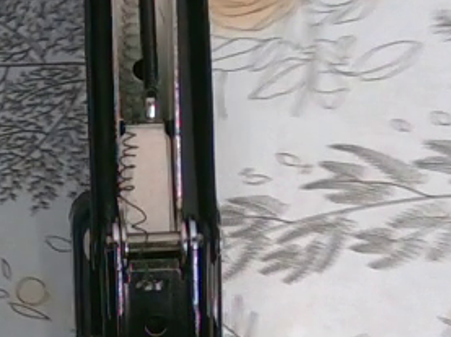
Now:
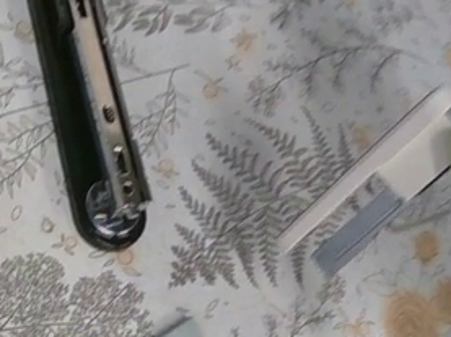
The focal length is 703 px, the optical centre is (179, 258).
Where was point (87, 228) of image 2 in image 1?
out of view
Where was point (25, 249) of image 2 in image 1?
out of view
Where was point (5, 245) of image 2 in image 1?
out of view
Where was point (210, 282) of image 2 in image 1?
out of view
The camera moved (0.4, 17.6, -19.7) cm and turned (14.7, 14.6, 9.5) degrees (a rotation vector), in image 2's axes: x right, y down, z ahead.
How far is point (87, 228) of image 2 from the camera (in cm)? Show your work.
Match in image 1: out of view, so can't triangulate
Estimated depth: about 34.0 cm
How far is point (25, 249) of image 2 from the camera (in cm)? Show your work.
Match in image 1: out of view, so can't triangulate
Estimated depth: about 33.1 cm
